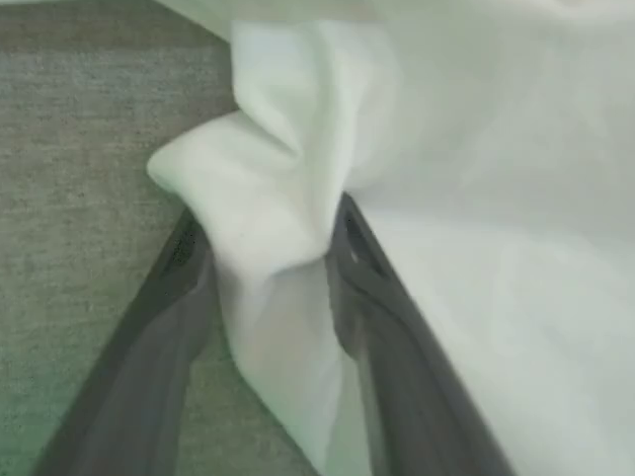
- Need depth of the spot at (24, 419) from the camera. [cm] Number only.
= 8.0
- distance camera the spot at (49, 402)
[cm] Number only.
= 8.1
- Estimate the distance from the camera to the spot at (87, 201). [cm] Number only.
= 8.2
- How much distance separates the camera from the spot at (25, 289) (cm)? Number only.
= 7.9
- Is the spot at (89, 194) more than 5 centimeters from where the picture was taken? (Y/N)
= Y
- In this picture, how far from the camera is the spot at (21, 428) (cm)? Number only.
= 8.0
